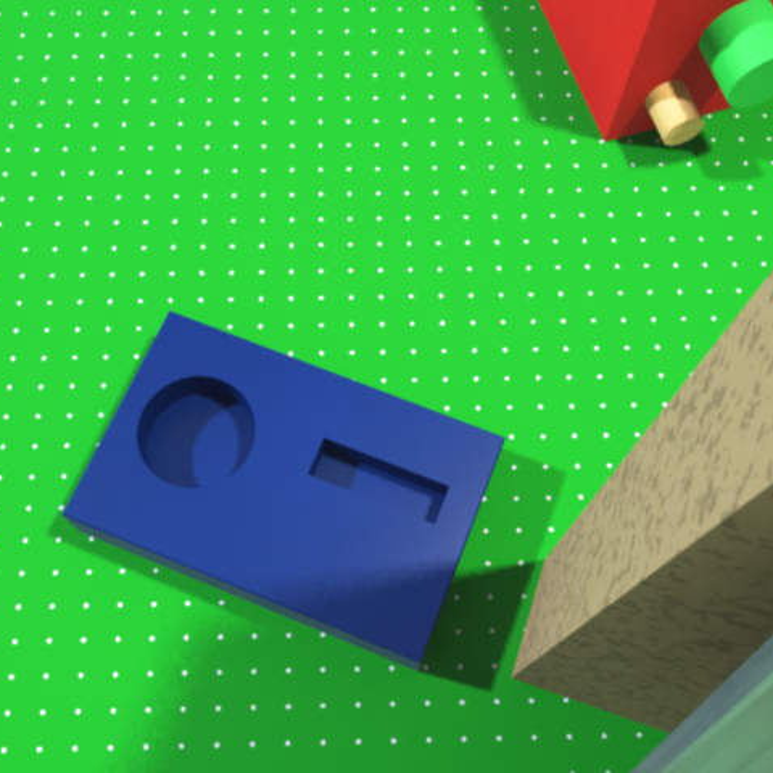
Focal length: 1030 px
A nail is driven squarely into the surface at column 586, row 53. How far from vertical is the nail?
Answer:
90 degrees
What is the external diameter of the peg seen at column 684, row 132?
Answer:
1 cm
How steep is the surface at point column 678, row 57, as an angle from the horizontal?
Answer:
90 degrees
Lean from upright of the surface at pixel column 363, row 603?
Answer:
90 degrees
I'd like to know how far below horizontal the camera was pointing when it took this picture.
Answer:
69 degrees
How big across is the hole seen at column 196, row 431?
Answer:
3 cm
